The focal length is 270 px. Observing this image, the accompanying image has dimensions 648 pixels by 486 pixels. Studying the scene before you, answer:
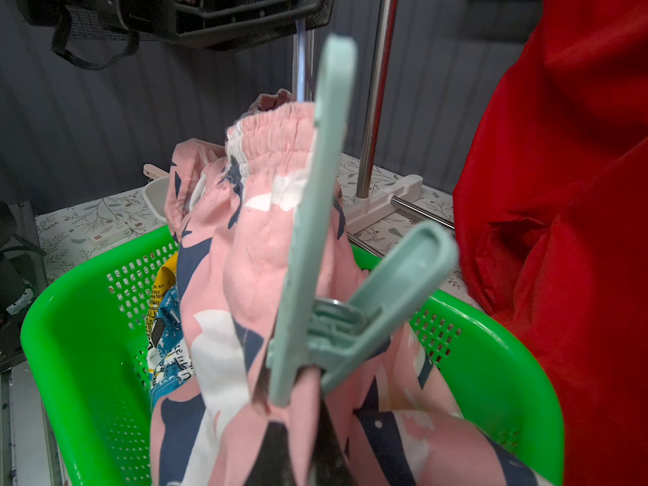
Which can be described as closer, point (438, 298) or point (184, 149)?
point (438, 298)

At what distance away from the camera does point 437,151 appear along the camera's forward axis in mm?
666

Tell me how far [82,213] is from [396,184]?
607 mm

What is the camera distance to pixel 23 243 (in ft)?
1.272

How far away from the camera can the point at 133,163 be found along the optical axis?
606mm

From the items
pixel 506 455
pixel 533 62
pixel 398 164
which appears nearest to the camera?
pixel 506 455

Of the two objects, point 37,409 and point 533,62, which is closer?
point 37,409

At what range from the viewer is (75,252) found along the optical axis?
39.6cm

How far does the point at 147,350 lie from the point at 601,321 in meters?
0.410

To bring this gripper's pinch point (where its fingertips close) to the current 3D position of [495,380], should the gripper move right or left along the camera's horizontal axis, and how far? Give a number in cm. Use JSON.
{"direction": "right", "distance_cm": 14.1}

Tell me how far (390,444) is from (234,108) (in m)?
0.796

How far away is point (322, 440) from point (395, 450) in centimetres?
7.9

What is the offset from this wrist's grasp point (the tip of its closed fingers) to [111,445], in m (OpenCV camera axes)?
(-0.124, 0.068, 0.064)

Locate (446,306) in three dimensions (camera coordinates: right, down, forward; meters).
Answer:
(0.106, 0.052, 0.250)

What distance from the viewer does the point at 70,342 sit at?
0.211m

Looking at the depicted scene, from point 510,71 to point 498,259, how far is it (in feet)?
0.790

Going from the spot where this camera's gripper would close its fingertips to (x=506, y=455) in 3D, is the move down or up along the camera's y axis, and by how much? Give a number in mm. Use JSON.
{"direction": "down", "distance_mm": 47}

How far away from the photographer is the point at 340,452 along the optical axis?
0.061 m

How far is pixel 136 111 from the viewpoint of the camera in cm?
57.2

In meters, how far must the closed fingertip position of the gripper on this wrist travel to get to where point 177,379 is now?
0.174

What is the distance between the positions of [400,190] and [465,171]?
0.518 ft

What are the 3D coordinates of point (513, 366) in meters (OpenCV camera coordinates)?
(0.141, 0.086, 0.217)

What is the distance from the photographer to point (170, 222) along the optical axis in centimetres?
27.4

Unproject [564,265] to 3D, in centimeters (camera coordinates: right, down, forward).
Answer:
(20.5, 1.7, 25.0)

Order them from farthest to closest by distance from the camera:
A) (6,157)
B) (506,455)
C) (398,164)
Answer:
(398,164) → (6,157) → (506,455)

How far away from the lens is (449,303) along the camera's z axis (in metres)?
0.250
